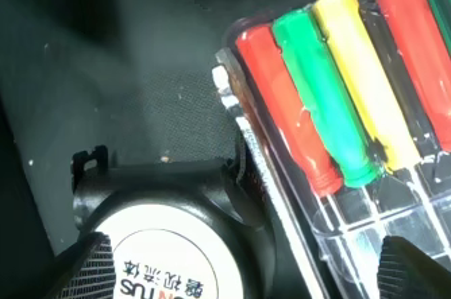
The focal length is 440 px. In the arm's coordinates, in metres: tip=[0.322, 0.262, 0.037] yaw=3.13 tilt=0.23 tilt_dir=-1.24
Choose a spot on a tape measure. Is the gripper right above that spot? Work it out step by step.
Tape measure: pixel (157, 272)
Spot straight below the gripper: (250, 226)
Error right in the picture: about -0.022 m
Error up in the picture: about -0.011 m
Picture right, in the arm's axes = (cos(yaw), sin(yaw)) = (cos(3.13), sin(3.13)) = (-1.000, 0.012)
Picture up, in the arm's axes = (-sin(yaw), cos(yaw)) = (-0.012, -1.000)
Move = error right * picture right + error up * picture up = -0.022 * (-1.000, 0.012) + (-0.011) * (-0.012, -1.000) = (0.022, 0.011) m
Goal = tip + move = (0.322, 0.262) + (0.022, 0.011) = (0.344, 0.273) m
Distance to move = sqrt(0.022^2 + 0.011^2) = 0.025 m
Lined up (within 0.02 m)? 0.025 >= 0.02, so no
